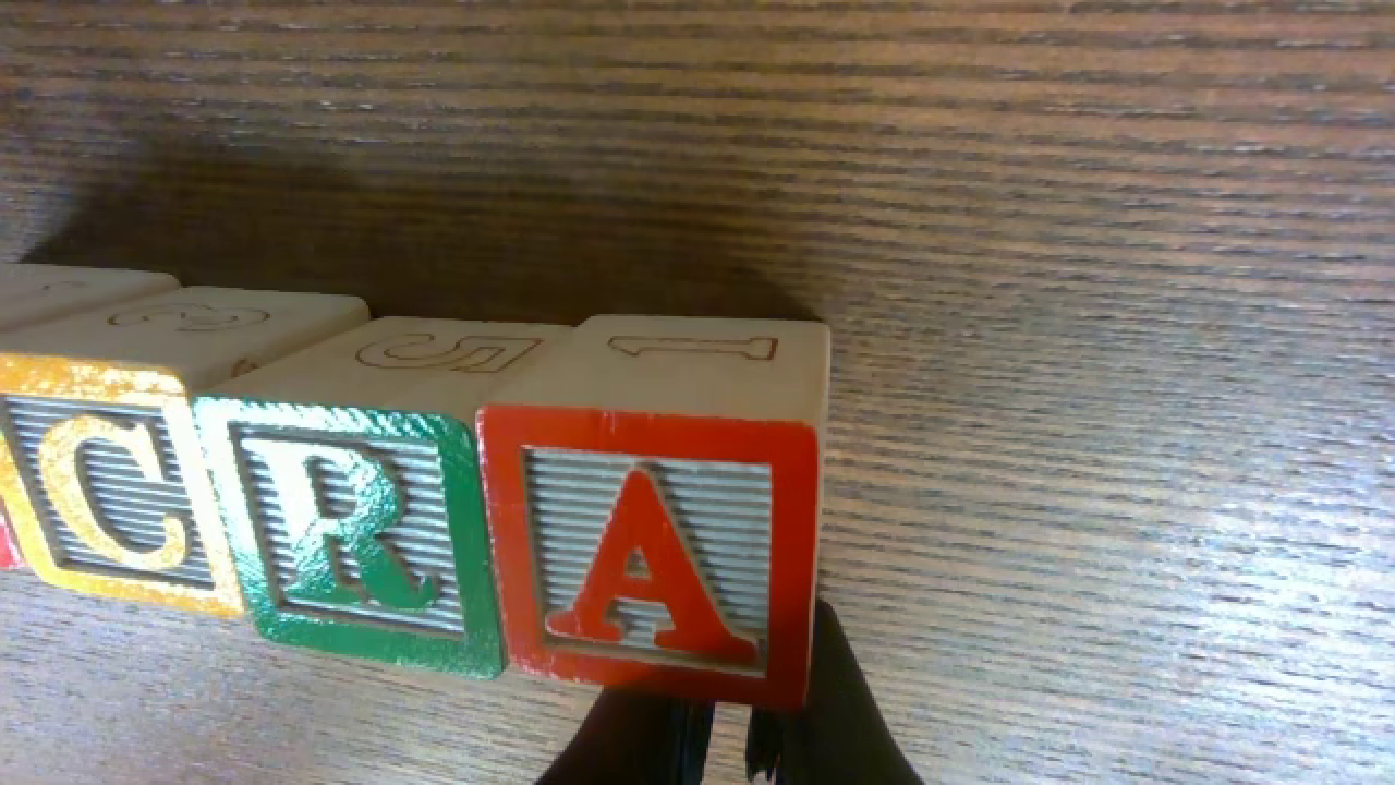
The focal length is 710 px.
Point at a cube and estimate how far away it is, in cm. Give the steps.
Position in the image: (650, 437)
Edges: (486, 496), (819, 516)
Size in pixels = √((819 − 486)² + (516 − 496)²) = 334 px
Actual size ≈ 3.0 cm
Distance from the camera = focal length × actual size / size in pixels = 710 × 3.0 / 334 = 6.4 cm
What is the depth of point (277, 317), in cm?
8.5
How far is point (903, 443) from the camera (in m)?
0.087
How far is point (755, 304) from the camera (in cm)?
8.4
